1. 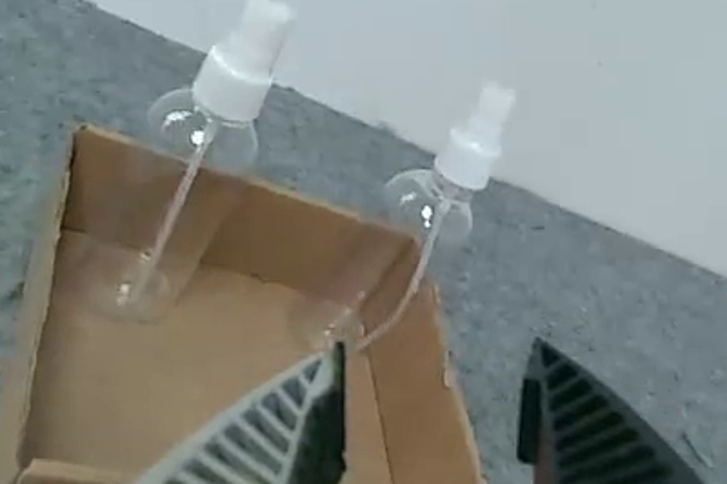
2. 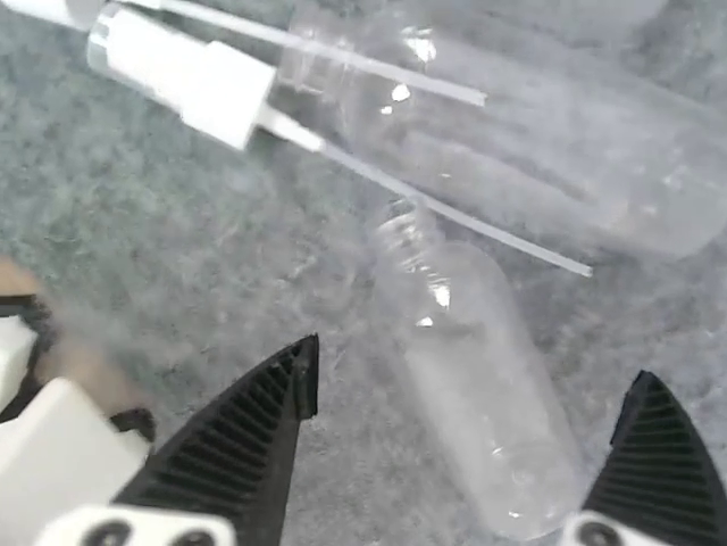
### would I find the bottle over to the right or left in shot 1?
left

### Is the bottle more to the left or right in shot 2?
right

